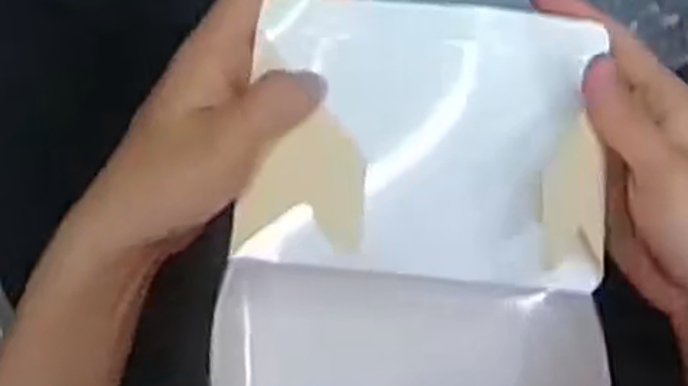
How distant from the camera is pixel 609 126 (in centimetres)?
42.8

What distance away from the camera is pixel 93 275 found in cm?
43.6

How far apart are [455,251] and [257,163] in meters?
0.107

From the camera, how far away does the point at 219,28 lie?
44.0 cm

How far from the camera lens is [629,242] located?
18.31 inches

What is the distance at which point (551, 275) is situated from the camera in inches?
17.95

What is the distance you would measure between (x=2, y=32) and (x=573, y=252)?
0.337 m

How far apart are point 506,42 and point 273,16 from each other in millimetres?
116

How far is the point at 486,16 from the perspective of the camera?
1.590 ft

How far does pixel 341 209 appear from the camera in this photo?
457 millimetres

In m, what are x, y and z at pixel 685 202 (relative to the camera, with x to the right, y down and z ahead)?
(0.151, 0.004, 0.425)

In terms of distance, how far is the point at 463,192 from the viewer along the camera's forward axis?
0.484 m

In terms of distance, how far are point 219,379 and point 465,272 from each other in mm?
138

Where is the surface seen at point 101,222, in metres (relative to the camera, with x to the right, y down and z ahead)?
(-0.106, 0.013, 0.436)

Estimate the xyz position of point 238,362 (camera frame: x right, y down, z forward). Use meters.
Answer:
(-0.053, 0.087, 0.507)

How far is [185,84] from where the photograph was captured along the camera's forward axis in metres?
0.438

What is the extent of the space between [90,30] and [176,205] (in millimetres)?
184
